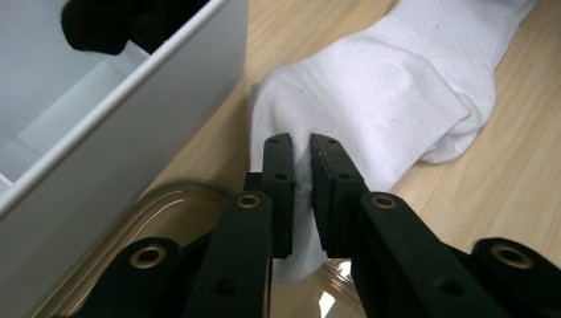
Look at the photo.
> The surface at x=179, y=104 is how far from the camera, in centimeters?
11.4 cm.
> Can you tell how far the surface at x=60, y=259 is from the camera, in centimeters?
11.1 cm.
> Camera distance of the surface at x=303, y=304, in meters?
0.138 m.
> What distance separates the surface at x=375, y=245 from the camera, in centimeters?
6.5 cm.
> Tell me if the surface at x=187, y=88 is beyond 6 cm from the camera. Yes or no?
Yes.
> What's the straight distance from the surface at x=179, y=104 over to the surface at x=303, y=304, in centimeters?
10.8 cm.
